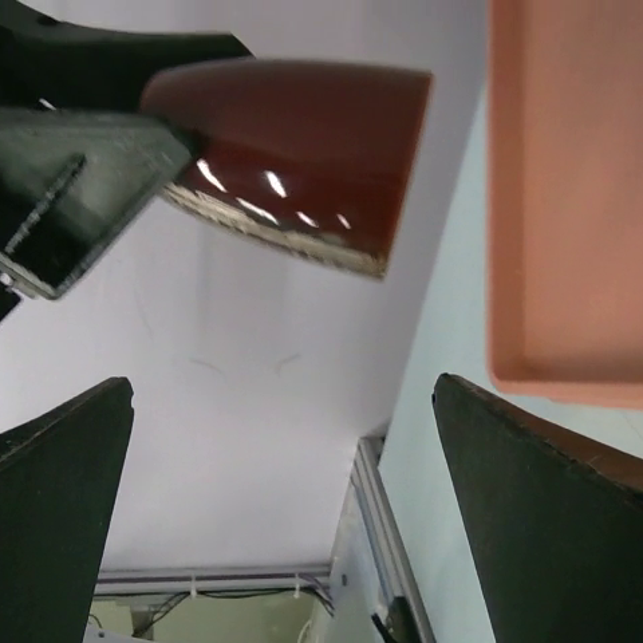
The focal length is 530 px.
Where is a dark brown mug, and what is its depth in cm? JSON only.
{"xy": [303, 166], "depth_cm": 14.6}
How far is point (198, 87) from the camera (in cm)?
15.6
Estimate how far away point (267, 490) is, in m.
0.746
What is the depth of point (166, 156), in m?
0.154
